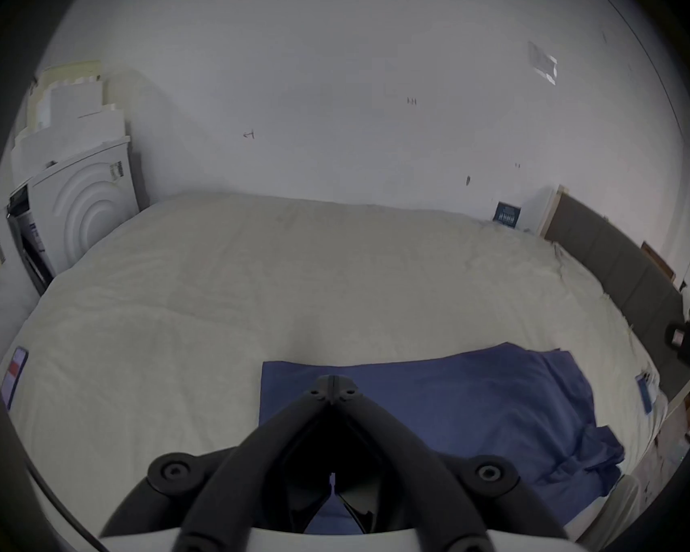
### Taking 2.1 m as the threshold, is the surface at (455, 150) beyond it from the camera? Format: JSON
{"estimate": false}

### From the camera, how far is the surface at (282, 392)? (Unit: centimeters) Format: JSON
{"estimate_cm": 27.1}

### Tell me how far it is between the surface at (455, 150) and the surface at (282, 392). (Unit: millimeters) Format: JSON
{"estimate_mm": 1066}

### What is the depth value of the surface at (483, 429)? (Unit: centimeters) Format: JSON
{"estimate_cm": 24.4}

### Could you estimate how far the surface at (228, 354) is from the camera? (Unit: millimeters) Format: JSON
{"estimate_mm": 301}

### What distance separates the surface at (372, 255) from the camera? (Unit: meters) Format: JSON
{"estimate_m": 0.584}

